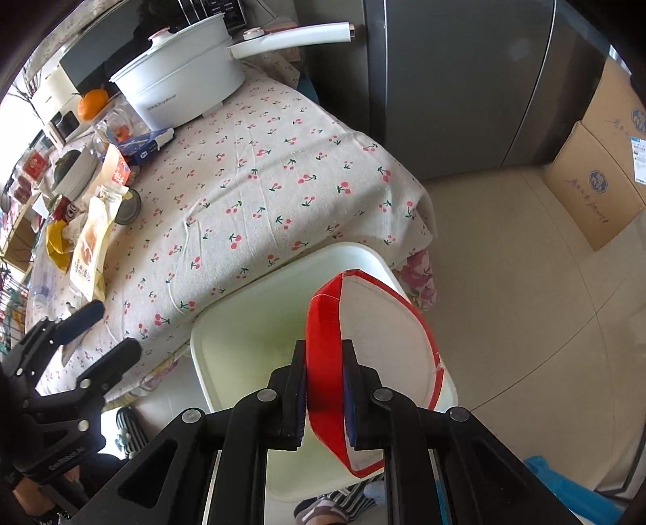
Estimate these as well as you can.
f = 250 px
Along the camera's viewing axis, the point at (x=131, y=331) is 19.8 centimetres out.
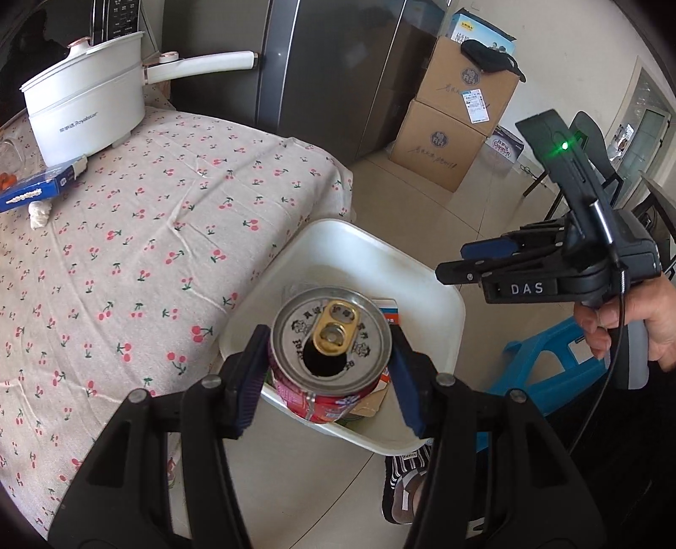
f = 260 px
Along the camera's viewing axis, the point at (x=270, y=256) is 22.5 centimetres out.
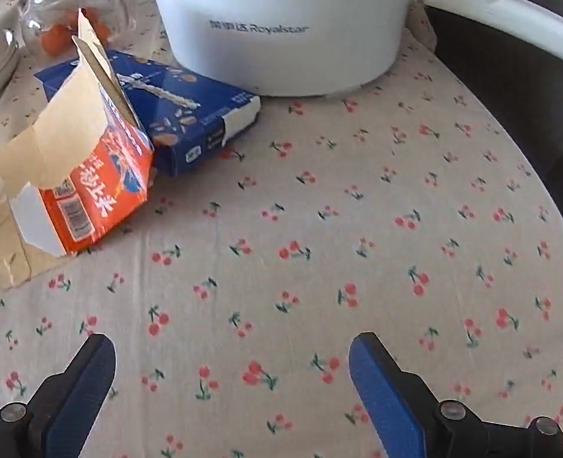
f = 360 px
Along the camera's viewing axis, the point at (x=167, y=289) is 20.2 centimetres out.
